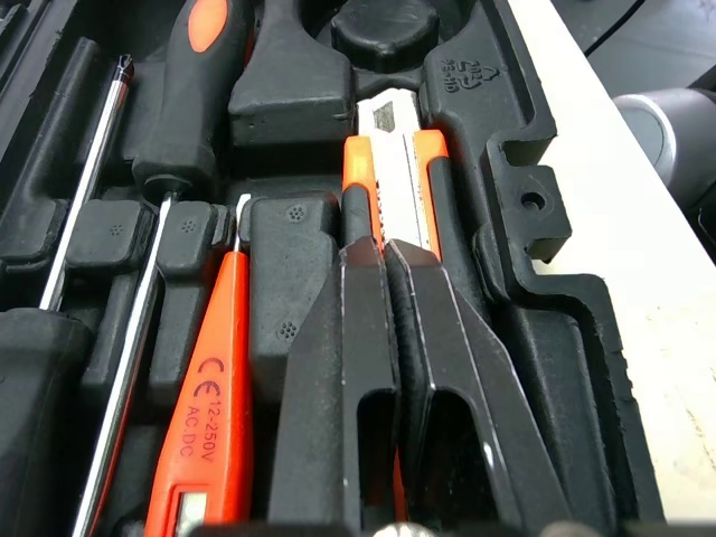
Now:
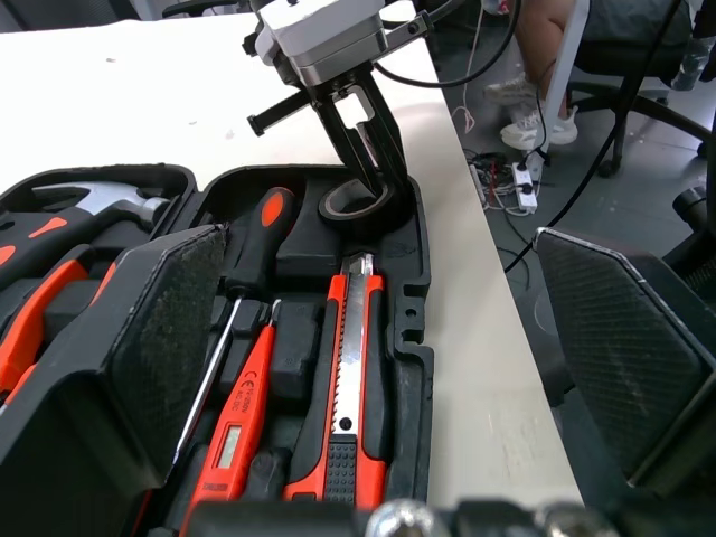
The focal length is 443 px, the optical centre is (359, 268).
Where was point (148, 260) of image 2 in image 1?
moved
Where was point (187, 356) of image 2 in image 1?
on the gripper
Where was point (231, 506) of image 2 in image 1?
on the gripper
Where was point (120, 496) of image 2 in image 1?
on the gripper
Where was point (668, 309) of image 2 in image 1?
on the gripper
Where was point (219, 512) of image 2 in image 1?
on the gripper
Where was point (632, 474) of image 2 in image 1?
on the gripper
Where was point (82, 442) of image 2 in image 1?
on the gripper
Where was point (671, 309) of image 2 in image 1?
on the gripper
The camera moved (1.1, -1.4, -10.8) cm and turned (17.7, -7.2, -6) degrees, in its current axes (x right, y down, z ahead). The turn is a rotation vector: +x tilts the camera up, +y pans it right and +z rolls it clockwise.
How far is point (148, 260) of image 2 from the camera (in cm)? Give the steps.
Match in image 1: it moved, so can't triangulate
Estimated depth: about 7.0 cm
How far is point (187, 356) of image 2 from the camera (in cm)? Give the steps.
Match in image 1: it moves with the camera, so can't triangulate
Estimated depth: about 7.6 cm
